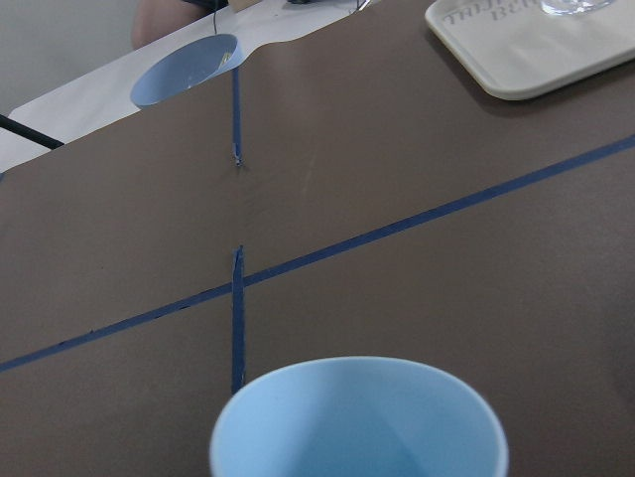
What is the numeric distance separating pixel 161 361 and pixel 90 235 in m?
0.220

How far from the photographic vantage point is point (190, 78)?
2.614ft

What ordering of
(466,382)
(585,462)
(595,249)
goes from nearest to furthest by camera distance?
(585,462) → (466,382) → (595,249)

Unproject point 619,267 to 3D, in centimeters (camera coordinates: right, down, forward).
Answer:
(16.7, 1.5, 25.5)

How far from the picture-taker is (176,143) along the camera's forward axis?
553mm

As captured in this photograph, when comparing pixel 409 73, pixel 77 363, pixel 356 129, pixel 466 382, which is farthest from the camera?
pixel 409 73

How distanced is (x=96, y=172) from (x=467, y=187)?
1.519 ft

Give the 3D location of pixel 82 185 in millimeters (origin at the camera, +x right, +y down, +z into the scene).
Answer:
(-293, -69, 574)

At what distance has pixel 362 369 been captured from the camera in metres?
0.187

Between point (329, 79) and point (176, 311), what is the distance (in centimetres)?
30.8

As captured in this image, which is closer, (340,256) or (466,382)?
(466,382)

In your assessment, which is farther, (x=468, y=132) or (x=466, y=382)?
(x=468, y=132)

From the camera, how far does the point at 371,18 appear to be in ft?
1.903

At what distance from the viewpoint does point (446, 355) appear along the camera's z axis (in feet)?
0.848

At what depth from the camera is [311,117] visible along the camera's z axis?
18.88 inches

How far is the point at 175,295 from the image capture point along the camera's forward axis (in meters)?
0.375

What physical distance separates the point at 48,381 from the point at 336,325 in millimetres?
240

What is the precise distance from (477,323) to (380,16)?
45.2cm

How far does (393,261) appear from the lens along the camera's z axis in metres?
0.315

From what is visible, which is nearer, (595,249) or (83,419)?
(595,249)

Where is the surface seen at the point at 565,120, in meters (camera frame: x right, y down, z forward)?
(0.184, -0.090, 0.343)

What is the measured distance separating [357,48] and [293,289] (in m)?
0.342

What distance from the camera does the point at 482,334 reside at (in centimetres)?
25.9
